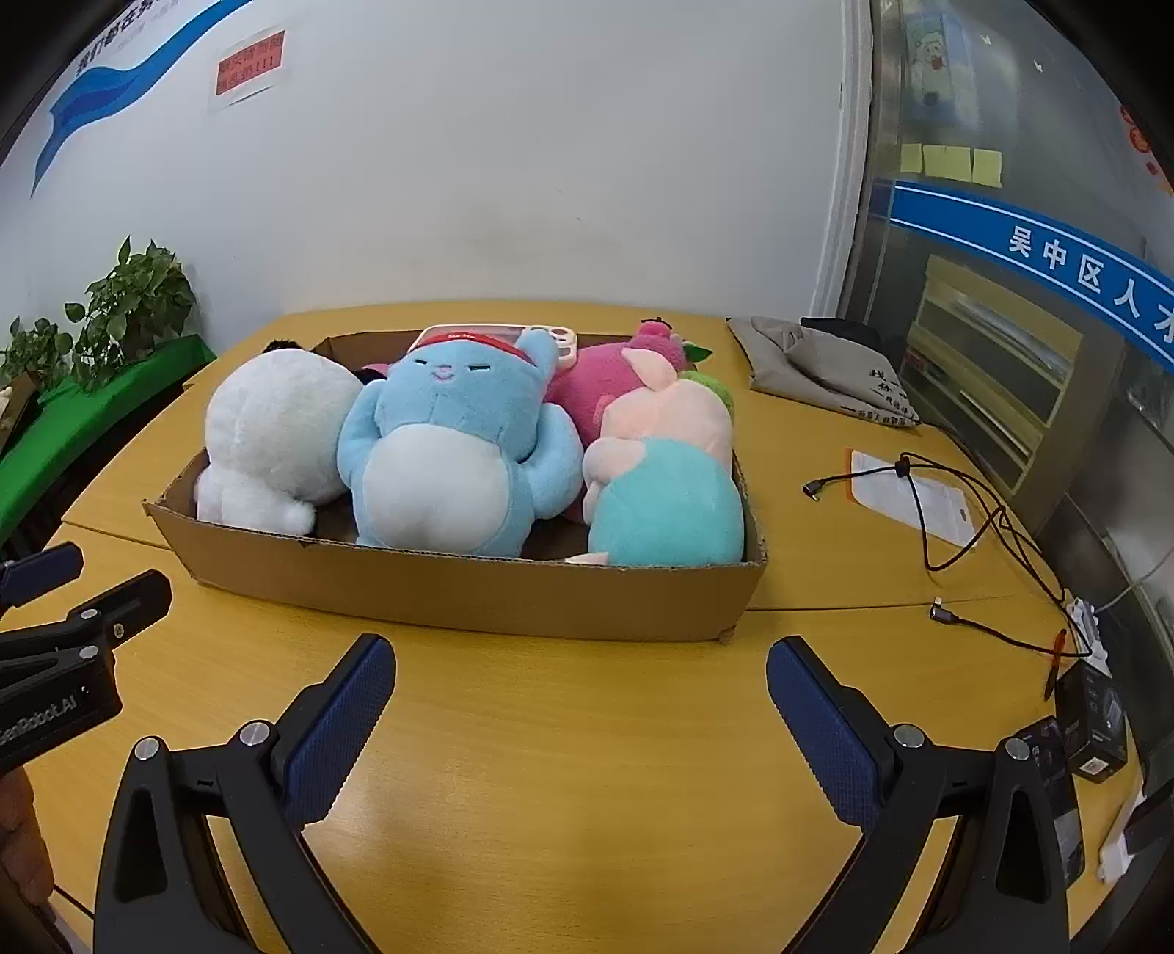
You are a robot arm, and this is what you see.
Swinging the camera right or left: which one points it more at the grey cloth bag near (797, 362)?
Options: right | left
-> right
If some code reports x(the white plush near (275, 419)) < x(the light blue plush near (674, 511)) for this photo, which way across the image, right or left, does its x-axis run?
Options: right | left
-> right
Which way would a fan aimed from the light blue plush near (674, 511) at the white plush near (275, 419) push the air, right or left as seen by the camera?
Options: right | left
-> left
